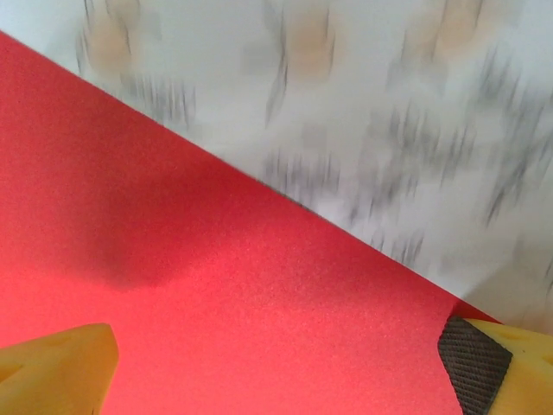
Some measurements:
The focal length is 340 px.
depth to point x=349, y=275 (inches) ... 3.6
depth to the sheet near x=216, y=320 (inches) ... 4.0
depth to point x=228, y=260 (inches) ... 3.7
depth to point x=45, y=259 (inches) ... 4.0
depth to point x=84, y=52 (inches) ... 3.2
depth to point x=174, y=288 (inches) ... 3.9
